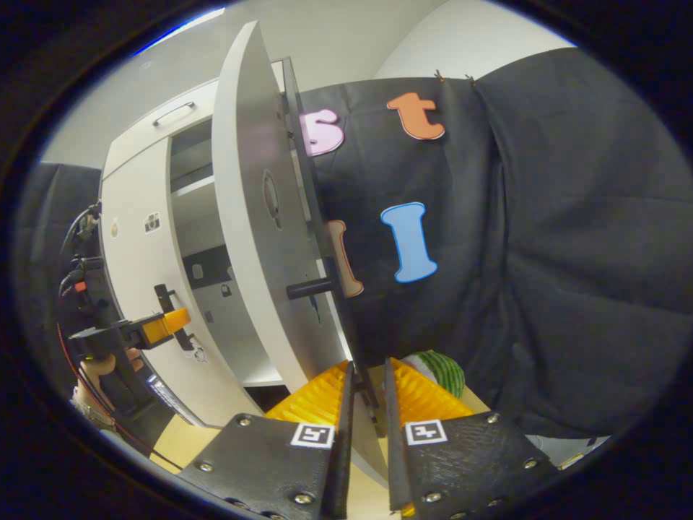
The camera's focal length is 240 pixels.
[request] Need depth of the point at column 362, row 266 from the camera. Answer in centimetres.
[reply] Looks like 70.5 cm.
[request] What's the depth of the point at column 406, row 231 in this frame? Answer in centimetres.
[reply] About 68.6 cm.
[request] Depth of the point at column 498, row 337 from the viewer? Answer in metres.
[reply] Estimated at 0.702 m.
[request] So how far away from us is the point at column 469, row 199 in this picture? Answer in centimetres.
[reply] About 65.3 cm from the camera.
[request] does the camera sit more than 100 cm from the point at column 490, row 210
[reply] no
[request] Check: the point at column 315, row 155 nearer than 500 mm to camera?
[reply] no
